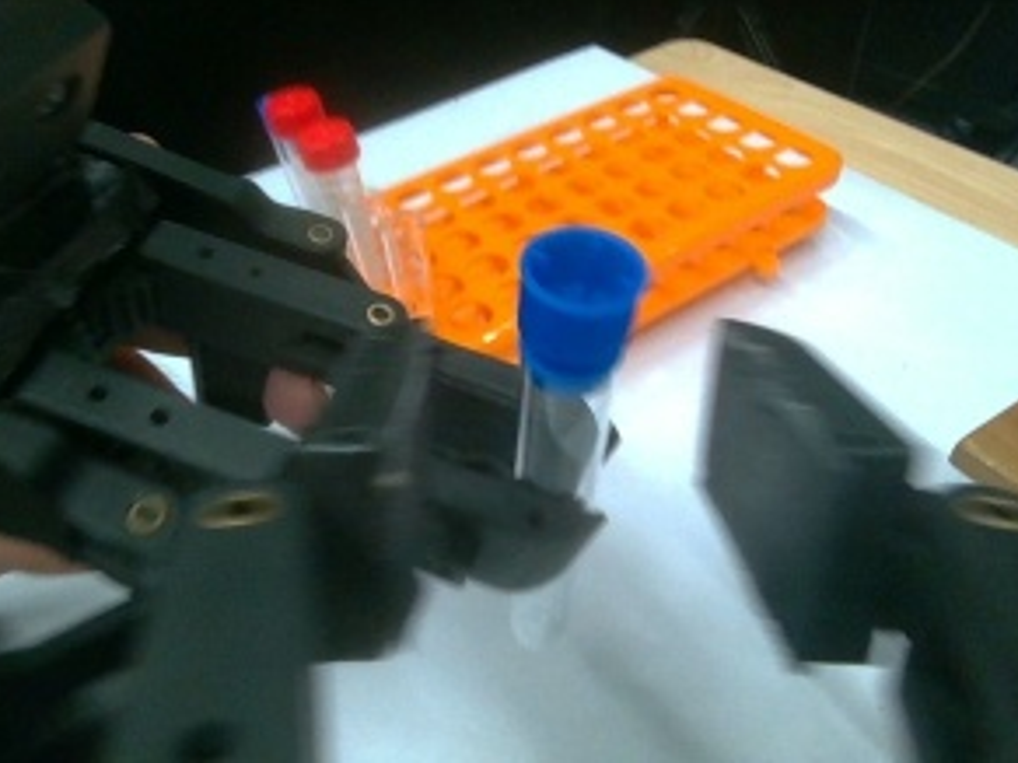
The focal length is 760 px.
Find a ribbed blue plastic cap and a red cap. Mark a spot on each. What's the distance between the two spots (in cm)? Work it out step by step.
Ribbed blue plastic cap: at (582, 264), depth ≈ 10.8 cm
Red cap: at (330, 138), depth ≈ 26.4 cm
Offset across the image ≈ 9.2 cm
Depth offset = 26.4 − 10.8 = 15.6 cm
Distance = √(offset across the image² + depth offset²) = √(9.2² + 15.6²) = 18.1 cm
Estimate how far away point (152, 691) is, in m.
0.05
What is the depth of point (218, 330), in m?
0.15
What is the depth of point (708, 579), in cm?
25.9
